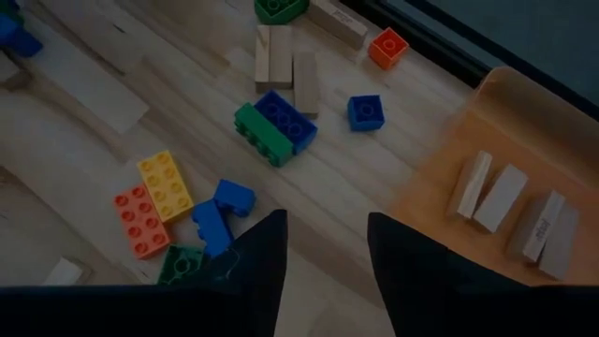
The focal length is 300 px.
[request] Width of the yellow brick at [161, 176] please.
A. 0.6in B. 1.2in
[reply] B
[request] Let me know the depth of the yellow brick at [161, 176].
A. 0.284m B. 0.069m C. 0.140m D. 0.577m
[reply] A
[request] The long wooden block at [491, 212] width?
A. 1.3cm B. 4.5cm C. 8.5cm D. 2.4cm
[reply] D
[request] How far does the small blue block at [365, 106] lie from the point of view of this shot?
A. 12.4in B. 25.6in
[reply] A
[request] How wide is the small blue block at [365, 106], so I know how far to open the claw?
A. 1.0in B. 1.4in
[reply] B
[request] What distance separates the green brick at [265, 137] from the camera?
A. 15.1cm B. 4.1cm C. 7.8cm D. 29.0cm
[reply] D
